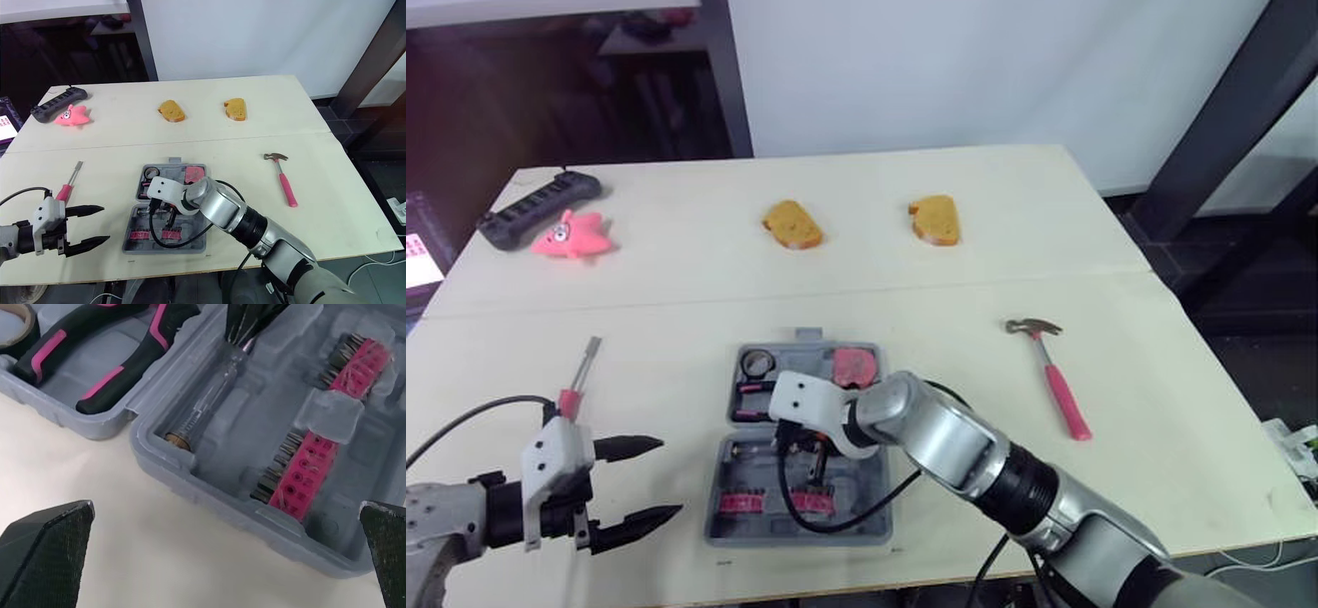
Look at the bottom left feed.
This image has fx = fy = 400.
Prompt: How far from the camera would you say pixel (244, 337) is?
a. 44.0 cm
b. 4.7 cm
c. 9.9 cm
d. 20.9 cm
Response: d

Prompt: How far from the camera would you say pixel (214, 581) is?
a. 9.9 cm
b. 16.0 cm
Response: b

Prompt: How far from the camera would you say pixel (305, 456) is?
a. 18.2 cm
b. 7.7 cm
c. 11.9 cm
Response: a

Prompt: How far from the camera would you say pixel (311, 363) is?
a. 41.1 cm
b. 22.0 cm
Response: b

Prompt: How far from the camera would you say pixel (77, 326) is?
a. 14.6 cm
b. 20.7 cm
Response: b

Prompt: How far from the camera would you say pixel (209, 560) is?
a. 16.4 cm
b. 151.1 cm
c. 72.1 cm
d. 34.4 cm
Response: a

